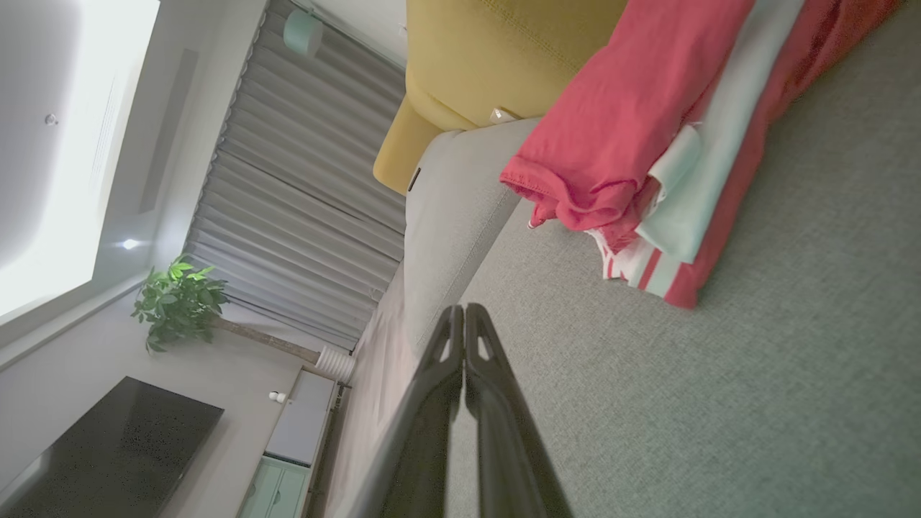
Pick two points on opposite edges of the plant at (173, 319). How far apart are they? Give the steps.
Actual size ≈ 78.3 cm
Edges: (160, 352), (195, 267)
Apparent size = sqrt((195 - 160)^2 + (352 - 267)^2) = 92 px
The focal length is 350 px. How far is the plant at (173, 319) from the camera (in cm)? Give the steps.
Distance = focal length * actual size / apparent size = 350 * 78.3 / 92 = 297.9 cm
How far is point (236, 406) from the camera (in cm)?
287.7
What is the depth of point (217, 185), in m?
3.505
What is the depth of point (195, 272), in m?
3.226
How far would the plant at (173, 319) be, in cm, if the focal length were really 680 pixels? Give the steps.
Distance = focal length * actual size / apparent size = 680 * 78.3 / 92 = 578.7 cm
